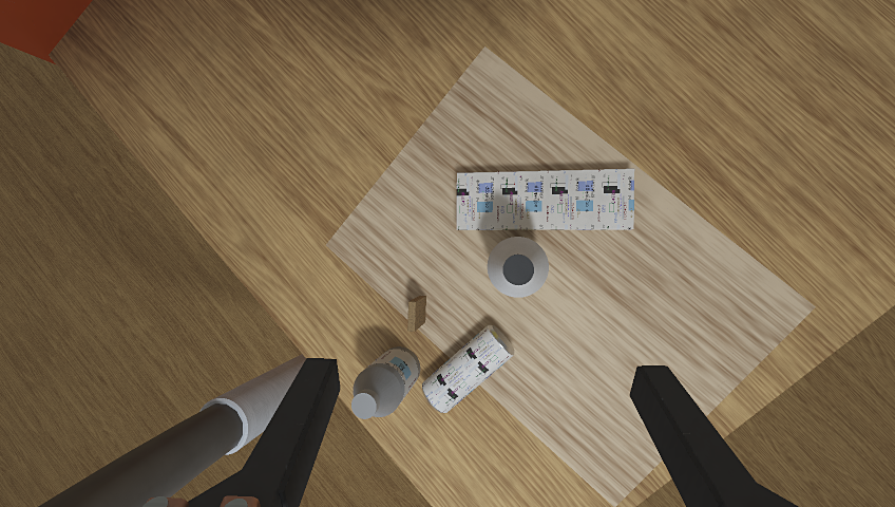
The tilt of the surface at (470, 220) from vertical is 90°.
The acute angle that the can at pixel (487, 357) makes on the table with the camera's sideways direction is 42°.
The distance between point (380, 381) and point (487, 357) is 5.6in.
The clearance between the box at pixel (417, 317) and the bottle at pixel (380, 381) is 1.7in.
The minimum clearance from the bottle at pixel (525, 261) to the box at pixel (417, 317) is 4.2in.
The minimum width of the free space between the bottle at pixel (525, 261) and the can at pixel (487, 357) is 2.3in.
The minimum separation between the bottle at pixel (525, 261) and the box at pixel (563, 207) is 0.5in.
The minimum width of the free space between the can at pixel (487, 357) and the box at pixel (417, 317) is 2.4in.
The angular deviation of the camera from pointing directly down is 9°.
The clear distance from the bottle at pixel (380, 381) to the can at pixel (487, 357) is 0.4in.
